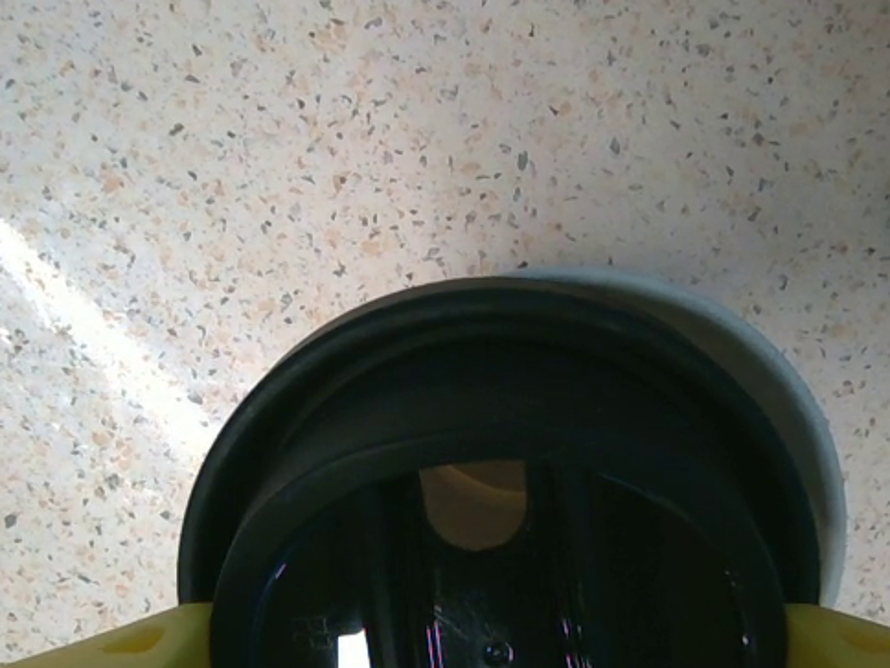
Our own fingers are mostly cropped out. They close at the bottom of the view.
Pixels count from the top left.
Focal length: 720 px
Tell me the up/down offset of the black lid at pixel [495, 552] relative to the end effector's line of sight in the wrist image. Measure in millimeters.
up: 15mm

